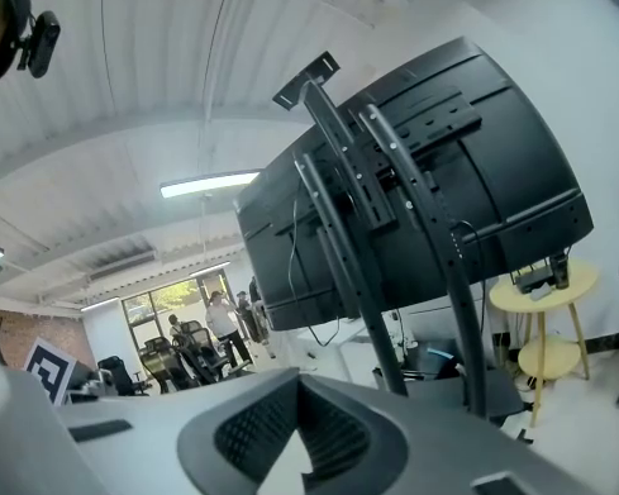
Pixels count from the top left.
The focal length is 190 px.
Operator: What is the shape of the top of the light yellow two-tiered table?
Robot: The top of the table is round.
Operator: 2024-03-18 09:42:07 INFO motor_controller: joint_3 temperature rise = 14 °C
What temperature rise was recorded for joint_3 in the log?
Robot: 14 °C
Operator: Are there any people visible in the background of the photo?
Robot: Yes, there are people visible in the background.
Operator: distance between the pole at (431, 229) and the spot at (308, 152) in inches? Answer in JSON.
Robot: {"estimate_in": 20.0}
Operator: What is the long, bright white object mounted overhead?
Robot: It is a ceiling light fixture.
Operator: i need the depth for the spot at (228, 137)
I need it in inches. Answer in JSON.
Robot: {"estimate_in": 74.9}
Operator: How far back is the spot at (319, 248) relative to the pole at (431, 229), as seen by the camera in inches? Answer in JSON.
Robot: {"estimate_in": 11.3}
